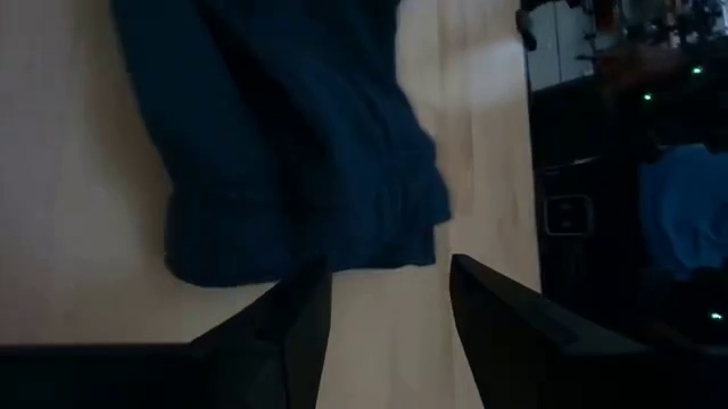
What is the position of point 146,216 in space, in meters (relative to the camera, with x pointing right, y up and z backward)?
(-0.080, -0.003, -0.133)

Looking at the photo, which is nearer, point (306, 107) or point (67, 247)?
point (67, 247)

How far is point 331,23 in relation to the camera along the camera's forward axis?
0.199m

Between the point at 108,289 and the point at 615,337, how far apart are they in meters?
0.142

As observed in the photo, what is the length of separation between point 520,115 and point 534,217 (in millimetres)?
119

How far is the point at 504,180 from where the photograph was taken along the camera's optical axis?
1.211 feet

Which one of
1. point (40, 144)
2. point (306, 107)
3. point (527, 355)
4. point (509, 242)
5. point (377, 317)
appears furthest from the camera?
point (509, 242)

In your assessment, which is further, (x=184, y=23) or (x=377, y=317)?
(x=377, y=317)

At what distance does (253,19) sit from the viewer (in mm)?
166

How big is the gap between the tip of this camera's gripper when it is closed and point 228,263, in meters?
0.074

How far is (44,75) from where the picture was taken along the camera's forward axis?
0.117m

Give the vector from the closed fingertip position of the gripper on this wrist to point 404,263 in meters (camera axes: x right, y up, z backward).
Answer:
(0.012, -0.014, -0.113)

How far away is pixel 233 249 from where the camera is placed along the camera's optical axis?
5.78 inches

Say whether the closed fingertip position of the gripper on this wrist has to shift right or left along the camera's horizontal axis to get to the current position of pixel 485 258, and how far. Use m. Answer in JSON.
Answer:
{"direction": "right", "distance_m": 0.092}

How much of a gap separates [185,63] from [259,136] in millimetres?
38

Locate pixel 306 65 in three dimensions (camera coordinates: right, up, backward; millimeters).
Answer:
(-29, 69, -177)

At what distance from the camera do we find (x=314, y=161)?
168mm

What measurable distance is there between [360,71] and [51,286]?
0.169 metres

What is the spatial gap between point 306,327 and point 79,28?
0.132 metres

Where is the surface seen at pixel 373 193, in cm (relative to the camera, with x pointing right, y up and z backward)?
(0.3, 0.8, -19.1)

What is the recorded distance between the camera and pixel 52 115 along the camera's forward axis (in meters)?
0.117

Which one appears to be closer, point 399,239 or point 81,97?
point 81,97

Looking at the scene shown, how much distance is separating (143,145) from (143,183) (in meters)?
0.014

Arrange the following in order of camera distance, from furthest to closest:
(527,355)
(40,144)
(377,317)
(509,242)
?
(509,242)
(377,317)
(40,144)
(527,355)

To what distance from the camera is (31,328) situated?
0.353 feet

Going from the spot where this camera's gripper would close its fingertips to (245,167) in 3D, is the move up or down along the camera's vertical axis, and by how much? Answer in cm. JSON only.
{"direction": "up", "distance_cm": 3.6}

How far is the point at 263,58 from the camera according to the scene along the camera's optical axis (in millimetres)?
157
